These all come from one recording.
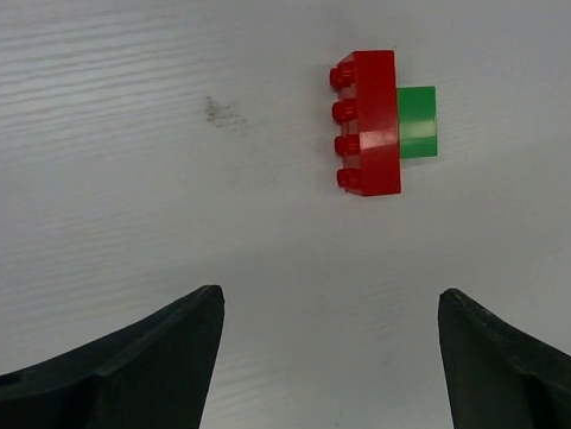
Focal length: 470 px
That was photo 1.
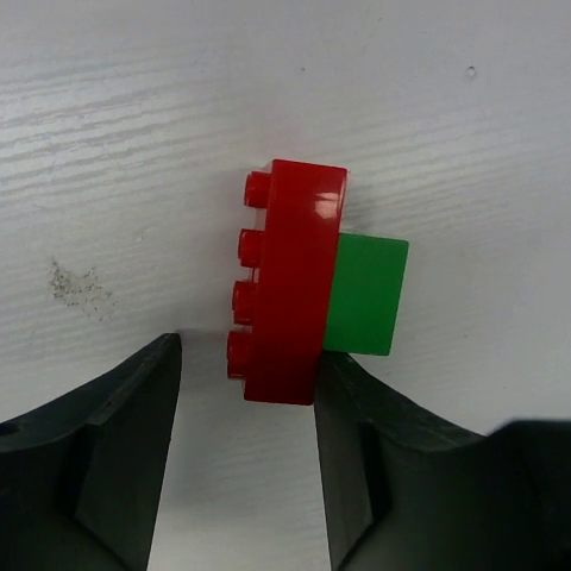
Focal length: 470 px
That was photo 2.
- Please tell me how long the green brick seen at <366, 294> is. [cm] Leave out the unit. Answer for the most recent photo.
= 3
